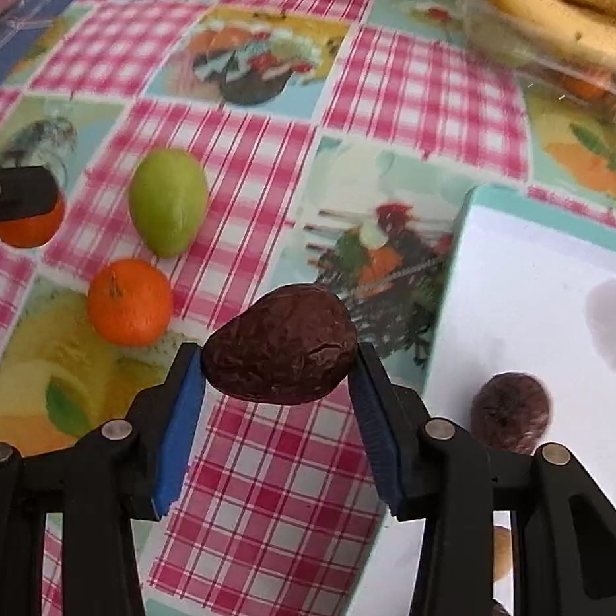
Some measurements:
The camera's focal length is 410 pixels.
Which has the larger depth value, the green fruit at (x=170, y=191) or the dark wrinkled avocado at (x=287, y=348)?
green fruit
Judging by the image, how wide do you think the dark wrinkled avocado at (x=287, y=348) is? I need it in inches.
1.6
Tell me the distance from the viewpoint to the tray at (x=529, y=262). I need it in inches.
6.8
If you measured straight from the dark wrinkled avocado at (x=287, y=348) to the green fruit at (x=170, y=191) with a ruler, what would you get? I need it in inches.
4.0
